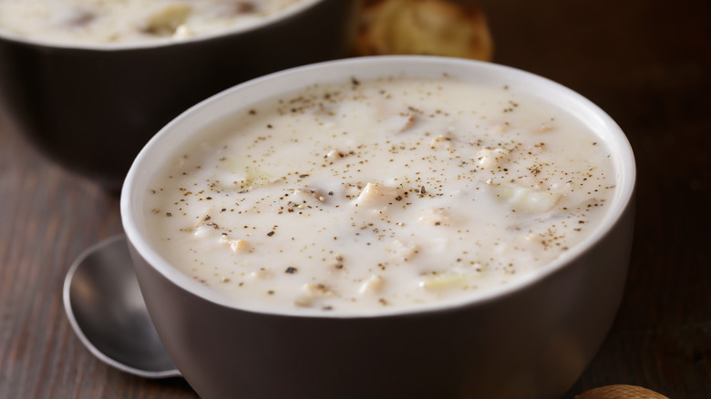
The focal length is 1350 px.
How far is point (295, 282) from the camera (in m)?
0.32
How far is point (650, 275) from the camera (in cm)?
40.0
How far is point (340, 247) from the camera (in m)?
0.33
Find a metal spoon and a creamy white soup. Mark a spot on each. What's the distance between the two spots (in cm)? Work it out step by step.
Metal spoon: at (114, 312), depth ≈ 40.0 cm
Creamy white soup: at (379, 197), depth ≈ 34.1 cm
Offset across the image ≈ 8.5 cm
Depth offset = 40.0 - 34.1 = 5.9 cm
Distance = √(offset across the image² + depth offset²) = √(8.5² + 5.9²) = 10.3 cm
